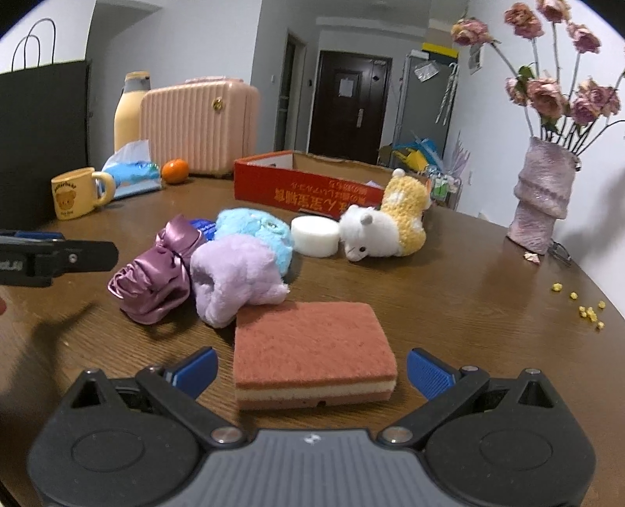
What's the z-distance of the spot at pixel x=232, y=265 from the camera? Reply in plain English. About 7.2 inches.
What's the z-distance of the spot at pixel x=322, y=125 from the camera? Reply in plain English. About 173.3 inches.
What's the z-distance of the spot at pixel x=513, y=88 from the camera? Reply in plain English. About 16.4 inches.
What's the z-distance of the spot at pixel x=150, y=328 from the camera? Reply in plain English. About 8.2 inches.
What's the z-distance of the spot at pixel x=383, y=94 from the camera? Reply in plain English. About 153.1 inches.
